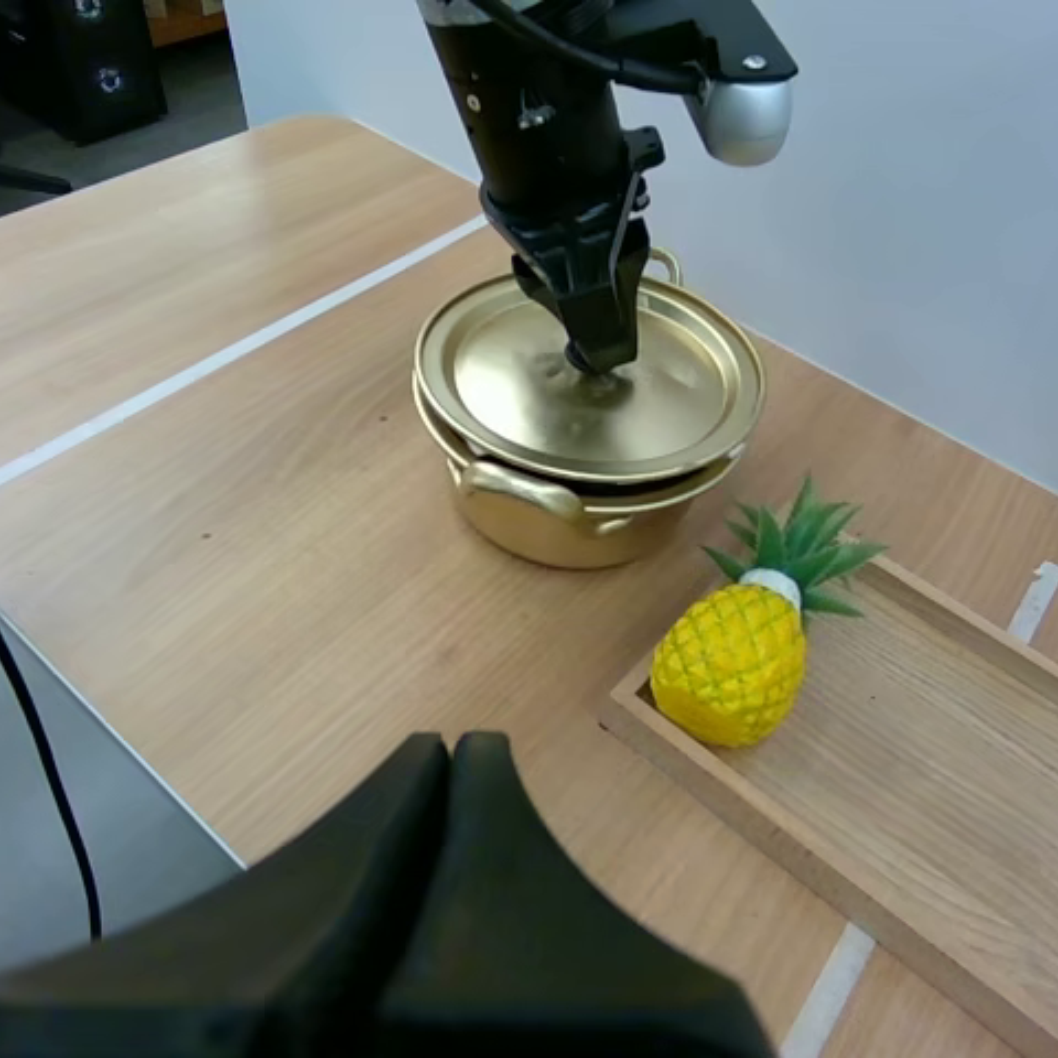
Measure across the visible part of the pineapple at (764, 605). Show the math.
Actual span ≈ 12.1 cm
Edges: (679, 726), (838, 503)
Span in pixels = √((838 − 679)² + (726 − 503)²) = 274 px
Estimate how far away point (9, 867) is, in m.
1.05
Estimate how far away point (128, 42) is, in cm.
195.5
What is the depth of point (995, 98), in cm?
41.6
